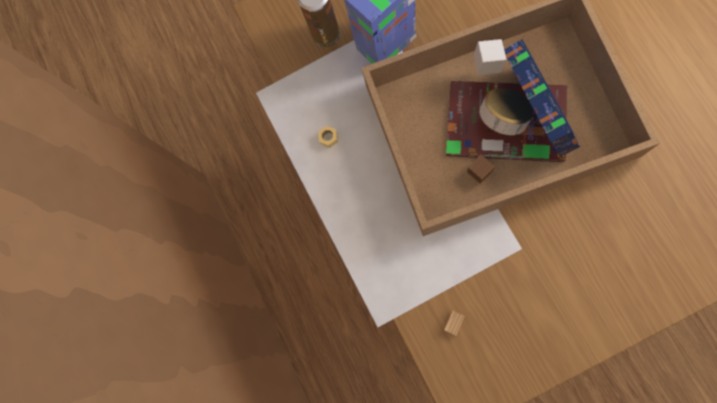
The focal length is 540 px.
[INFO] depth reading for the spot at pixel (531,181) (millimetres): 935
[INFO] the spot at pixel (213,3) range from camera (millimetres): 1883
[INFO] the block @ (481,169) ↔ the can @ (506,111) distance (millimetres): 103
[INFO] 3D distance between the spot at pixel (500,119) and the box @ (541,98) (millimetres): 71
[INFO] the box @ (541,98) distance from lens (millimetres): 856
[INFO] distance from camera to the can @ (506,111) (millimetres): 894
[INFO] camera-to-block @ (481,169) distance (millimetres): 918
[INFO] Euclidean the spot at pixel (143,367)–the spot at pixel (425,107) (millimetres): 633
